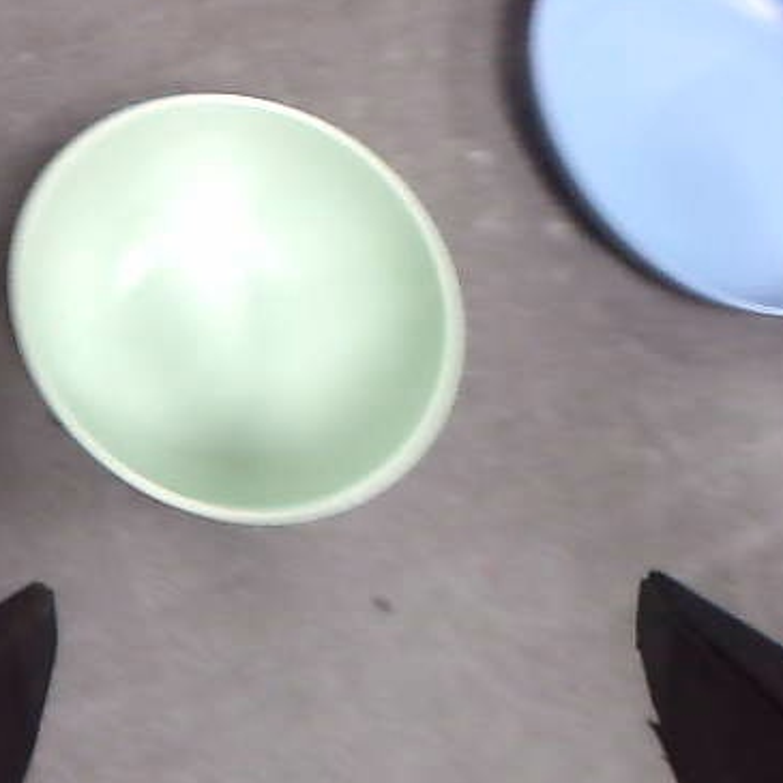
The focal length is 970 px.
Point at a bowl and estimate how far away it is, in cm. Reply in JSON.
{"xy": [232, 305], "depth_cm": 34.9}
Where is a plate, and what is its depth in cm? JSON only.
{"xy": [721, 112], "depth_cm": 45.9}
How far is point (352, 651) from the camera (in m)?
0.328
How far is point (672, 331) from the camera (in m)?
0.415
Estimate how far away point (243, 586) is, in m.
0.323
